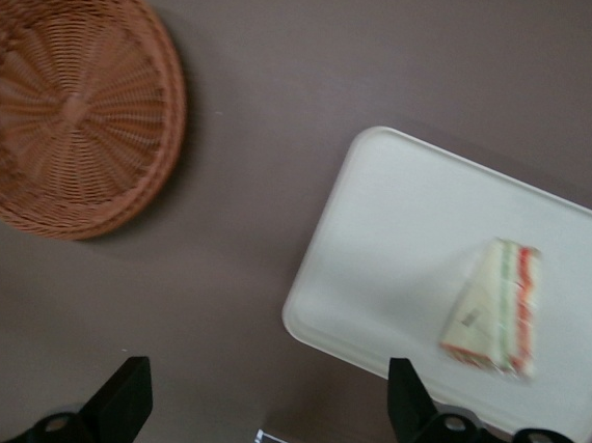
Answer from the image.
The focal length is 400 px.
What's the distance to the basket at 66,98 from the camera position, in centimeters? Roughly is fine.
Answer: 48
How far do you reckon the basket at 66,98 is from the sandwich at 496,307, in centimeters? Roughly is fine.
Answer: 55
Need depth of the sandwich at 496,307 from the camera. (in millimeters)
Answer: 442
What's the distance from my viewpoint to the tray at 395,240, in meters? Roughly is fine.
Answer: 0.45
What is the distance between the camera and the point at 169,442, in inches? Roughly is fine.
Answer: 21
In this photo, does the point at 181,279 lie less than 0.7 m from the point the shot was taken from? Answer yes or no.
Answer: yes
